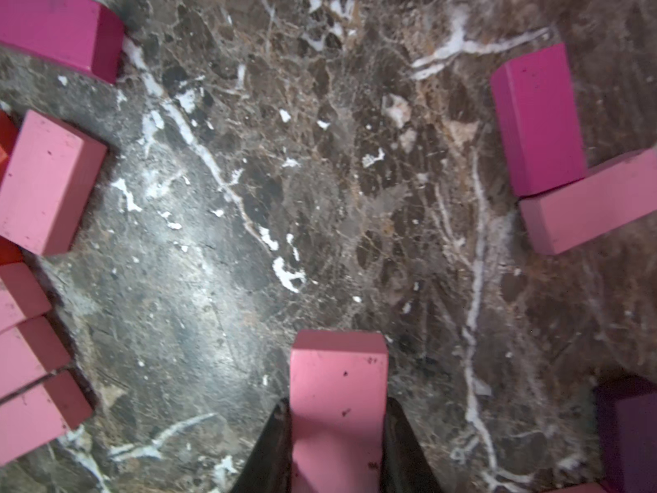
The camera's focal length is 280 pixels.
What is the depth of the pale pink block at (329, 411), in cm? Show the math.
Physical size: about 2.8 cm
Edge pixels: (290, 411), (384, 412)
Apparent size = sqrt((384 - 290)^2 + (412 - 411)^2) = 94 px
Distance = focal length * physical size / apparent size = 280 * 2.8 / 94 = 8.3 cm
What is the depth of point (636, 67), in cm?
14.4
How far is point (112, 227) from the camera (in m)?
0.152
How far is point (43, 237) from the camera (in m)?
0.138
